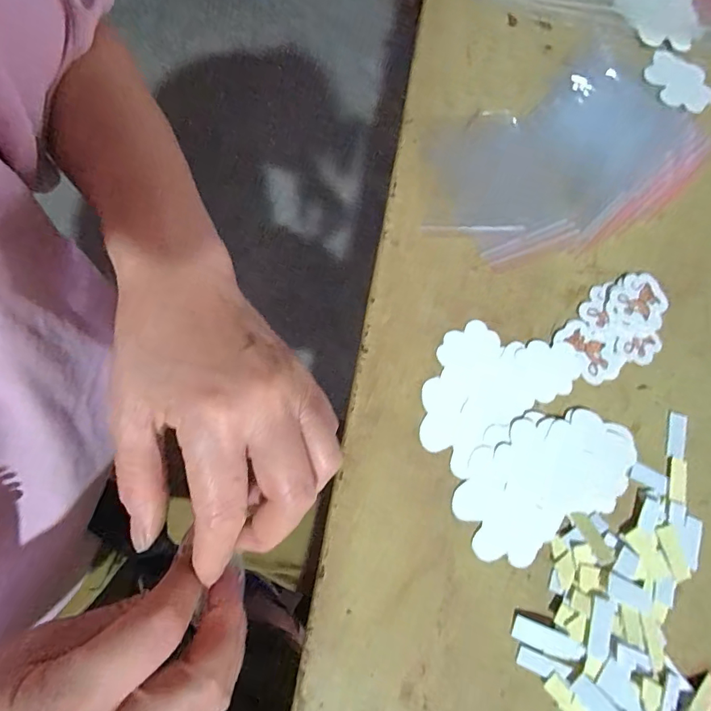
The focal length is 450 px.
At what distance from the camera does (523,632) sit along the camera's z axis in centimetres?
24.0

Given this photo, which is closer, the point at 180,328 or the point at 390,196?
the point at 180,328

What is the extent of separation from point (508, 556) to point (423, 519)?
5.1 centimetres

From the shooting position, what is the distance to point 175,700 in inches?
6.70

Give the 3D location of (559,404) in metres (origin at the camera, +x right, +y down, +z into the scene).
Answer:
(0.127, 0.030, 0.282)

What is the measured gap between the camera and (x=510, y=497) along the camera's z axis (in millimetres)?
261

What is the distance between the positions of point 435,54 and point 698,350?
0.292 m

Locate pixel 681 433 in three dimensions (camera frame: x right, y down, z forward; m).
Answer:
(0.202, 0.048, 0.280)

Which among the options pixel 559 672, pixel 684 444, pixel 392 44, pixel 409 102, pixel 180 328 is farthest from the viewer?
pixel 392 44

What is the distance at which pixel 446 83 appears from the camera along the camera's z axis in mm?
351

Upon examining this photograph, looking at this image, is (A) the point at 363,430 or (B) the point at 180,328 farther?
(A) the point at 363,430

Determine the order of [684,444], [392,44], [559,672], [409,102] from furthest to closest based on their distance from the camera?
1. [392,44]
2. [409,102]
3. [684,444]
4. [559,672]

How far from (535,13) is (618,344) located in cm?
29.7

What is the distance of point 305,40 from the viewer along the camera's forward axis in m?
1.342

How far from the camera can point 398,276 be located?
11.85 inches

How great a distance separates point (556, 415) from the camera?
0.279m

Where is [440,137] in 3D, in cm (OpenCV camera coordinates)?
(6.4, -16.3, 33.8)

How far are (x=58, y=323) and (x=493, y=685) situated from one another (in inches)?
11.93

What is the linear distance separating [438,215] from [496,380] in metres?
0.122

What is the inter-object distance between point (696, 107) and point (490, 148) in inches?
7.28

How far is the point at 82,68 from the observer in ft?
0.877

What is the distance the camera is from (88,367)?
27.7 centimetres
